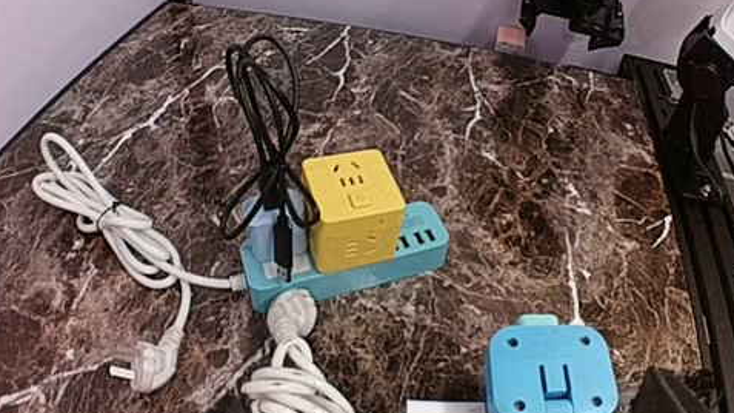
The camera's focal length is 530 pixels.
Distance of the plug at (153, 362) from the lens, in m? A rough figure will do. about 0.29m
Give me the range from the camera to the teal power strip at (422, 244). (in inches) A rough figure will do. about 16in
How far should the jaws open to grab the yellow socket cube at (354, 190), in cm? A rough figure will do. about 6cm
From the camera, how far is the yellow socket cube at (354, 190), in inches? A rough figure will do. about 14in
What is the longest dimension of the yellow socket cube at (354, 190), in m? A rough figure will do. about 0.08m
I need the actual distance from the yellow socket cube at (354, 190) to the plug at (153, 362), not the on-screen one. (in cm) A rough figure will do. about 18cm
